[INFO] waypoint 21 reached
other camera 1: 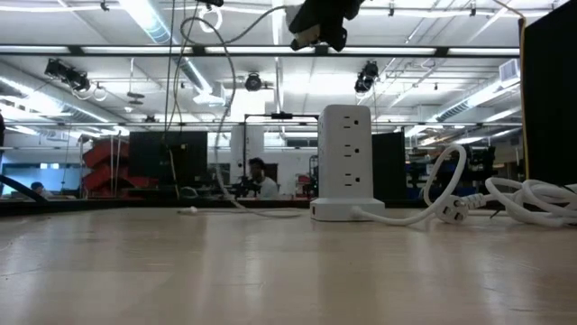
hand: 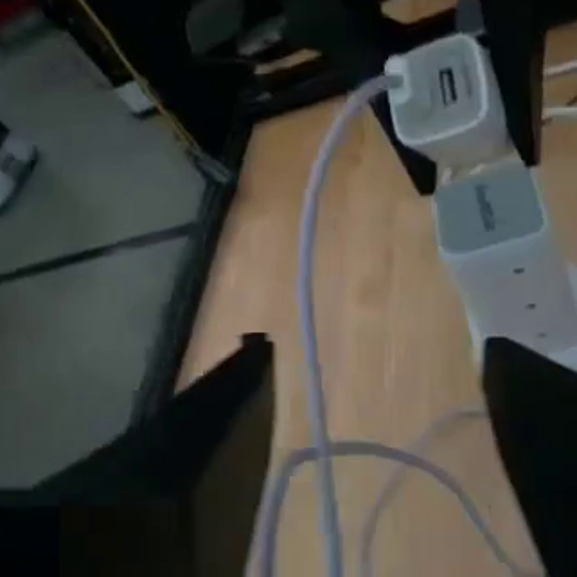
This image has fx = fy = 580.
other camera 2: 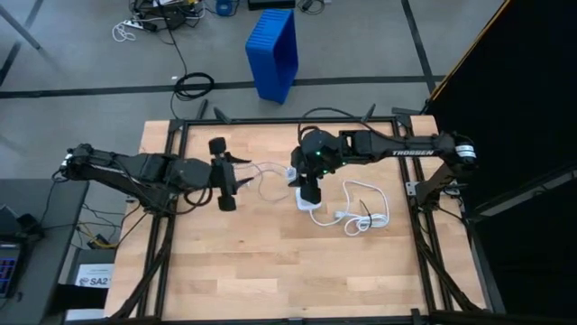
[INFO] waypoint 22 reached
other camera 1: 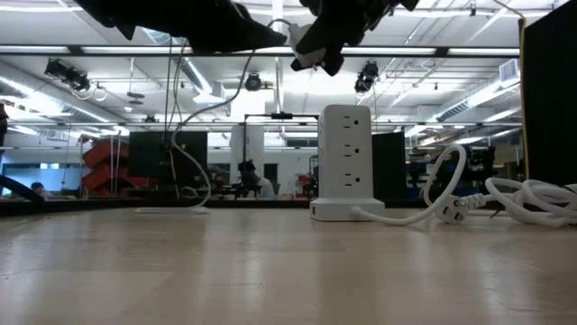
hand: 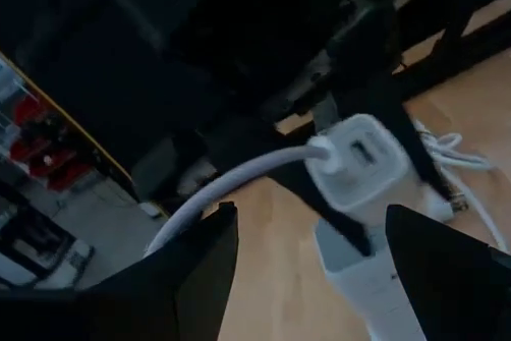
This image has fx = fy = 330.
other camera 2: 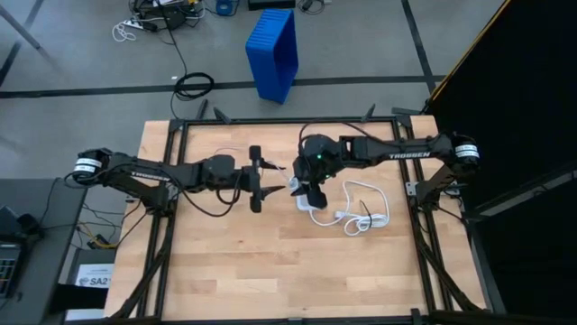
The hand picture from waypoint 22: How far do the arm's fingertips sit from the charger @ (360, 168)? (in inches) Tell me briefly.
Looks like 1.4 inches.
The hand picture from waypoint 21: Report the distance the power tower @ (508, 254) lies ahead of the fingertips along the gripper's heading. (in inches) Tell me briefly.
Roughly 7.8 inches.
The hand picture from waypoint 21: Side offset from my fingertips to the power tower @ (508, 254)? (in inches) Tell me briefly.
Around 3.5 inches to the right.
